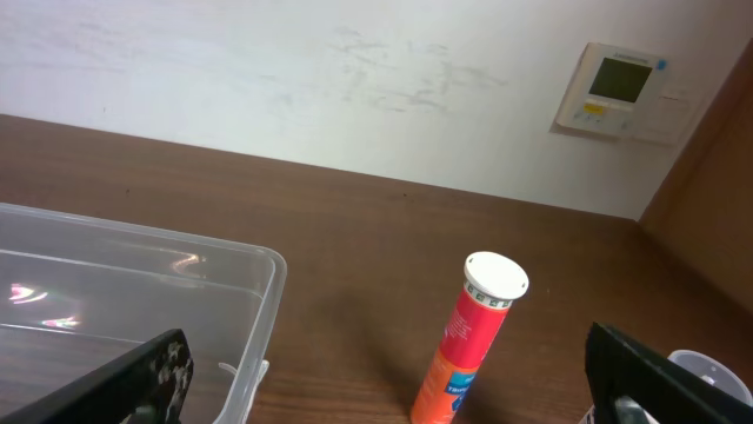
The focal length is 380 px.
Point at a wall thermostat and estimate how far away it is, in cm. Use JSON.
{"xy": [620, 74], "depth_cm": 58.3}
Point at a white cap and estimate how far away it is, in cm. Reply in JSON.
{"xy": [495, 275], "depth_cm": 19.6}
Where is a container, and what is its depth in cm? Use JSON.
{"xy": [108, 282], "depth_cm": 25.3}
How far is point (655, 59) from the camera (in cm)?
57.6
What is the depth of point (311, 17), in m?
0.520
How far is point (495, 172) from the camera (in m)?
0.655
